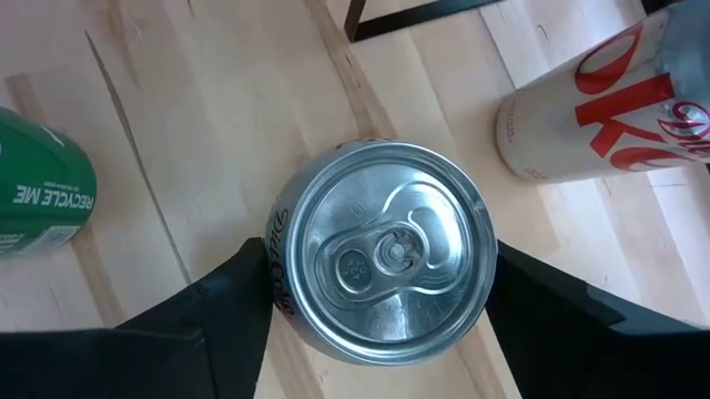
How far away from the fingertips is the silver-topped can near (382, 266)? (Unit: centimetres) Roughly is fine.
2 centimetres
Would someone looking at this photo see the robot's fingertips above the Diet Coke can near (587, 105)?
no
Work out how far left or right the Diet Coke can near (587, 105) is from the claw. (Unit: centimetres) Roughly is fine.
right: 9 centimetres
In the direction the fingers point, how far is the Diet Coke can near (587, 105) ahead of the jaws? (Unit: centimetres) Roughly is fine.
7 centimetres
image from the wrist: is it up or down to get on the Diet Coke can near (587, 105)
up
